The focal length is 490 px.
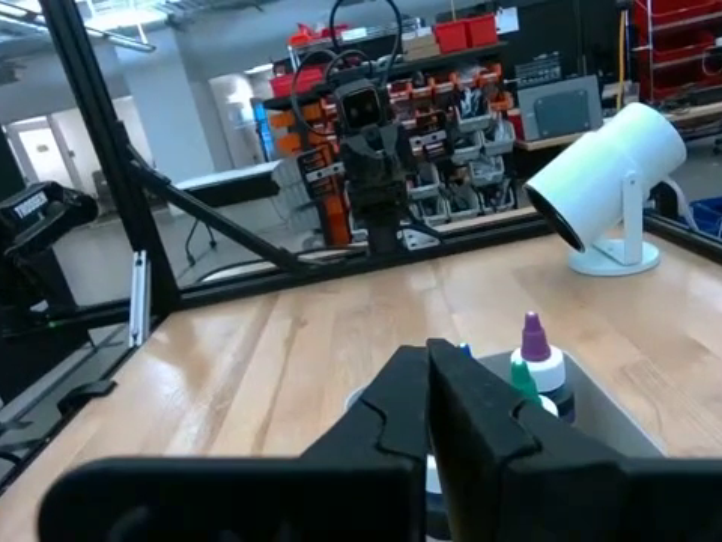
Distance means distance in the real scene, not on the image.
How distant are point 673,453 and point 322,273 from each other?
1.787 feet

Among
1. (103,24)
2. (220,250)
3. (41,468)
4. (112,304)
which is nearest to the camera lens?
(41,468)

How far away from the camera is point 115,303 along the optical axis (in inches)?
32.60

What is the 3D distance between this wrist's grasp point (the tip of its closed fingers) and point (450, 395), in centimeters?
2.7

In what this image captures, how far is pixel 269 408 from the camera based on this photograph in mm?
458

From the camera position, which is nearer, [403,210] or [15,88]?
[403,210]

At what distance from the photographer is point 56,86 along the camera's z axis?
4078mm

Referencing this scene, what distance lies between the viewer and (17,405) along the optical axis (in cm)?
251.4

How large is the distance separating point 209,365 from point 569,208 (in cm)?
44.4

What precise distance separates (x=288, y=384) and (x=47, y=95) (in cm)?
464.6

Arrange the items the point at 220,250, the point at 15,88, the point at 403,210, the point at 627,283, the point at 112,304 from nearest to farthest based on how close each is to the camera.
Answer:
the point at 627,283, the point at 403,210, the point at 112,304, the point at 220,250, the point at 15,88

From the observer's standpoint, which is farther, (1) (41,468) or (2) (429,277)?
(2) (429,277)

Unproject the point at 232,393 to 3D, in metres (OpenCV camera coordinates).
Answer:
(-0.130, 0.125, 0.502)

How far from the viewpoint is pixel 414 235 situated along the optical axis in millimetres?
799

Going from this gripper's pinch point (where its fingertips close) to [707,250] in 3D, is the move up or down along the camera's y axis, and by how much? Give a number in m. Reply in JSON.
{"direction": "up", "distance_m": 0.043}

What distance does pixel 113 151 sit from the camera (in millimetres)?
707

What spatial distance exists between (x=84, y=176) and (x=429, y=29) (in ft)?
10.603

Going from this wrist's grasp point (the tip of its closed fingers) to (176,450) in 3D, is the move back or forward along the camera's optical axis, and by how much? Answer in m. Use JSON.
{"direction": "forward", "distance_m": 0.321}

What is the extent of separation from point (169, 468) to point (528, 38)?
4388 millimetres

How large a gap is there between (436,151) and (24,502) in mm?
2023

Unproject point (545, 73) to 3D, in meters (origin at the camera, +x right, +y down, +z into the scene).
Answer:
(1.397, -1.497, 3.650)

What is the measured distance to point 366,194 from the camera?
0.732 meters

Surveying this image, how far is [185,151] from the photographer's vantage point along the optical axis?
4816 millimetres

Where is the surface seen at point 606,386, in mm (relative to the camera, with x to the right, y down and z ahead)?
(193, 90, 375)

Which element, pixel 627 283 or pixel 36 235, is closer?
pixel 627 283

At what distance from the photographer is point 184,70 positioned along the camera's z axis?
15.244ft

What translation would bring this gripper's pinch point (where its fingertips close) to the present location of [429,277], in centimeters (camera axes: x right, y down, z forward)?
(8.1, -1.0, 57.0)
